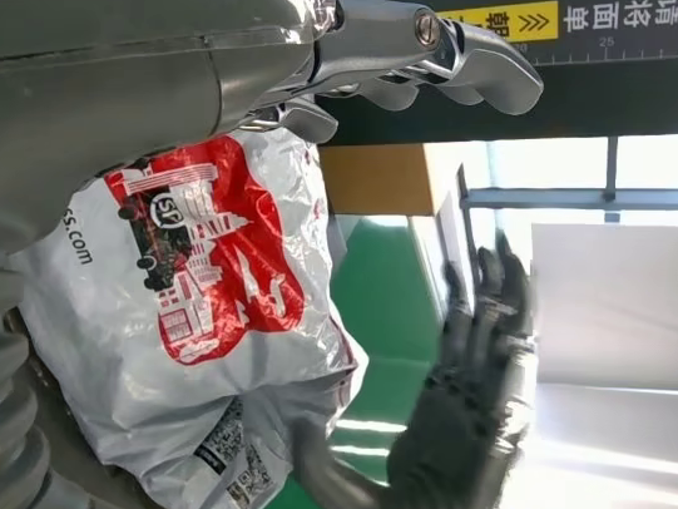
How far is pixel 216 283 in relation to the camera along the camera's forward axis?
25.6cm

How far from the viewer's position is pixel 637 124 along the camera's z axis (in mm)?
313

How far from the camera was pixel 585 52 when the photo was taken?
0.299 m

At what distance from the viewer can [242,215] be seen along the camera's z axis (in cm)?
25.3

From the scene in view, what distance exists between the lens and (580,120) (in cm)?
32.7

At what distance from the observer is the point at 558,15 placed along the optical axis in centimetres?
29.3

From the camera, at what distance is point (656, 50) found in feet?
0.924

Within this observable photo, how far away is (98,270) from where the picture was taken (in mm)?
231

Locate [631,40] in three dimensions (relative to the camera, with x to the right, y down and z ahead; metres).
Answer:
(0.165, -0.121, 0.285)

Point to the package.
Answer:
(196,340)

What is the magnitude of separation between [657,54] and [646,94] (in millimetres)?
24

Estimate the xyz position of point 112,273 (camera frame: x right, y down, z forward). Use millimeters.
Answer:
(-93, 8, 234)
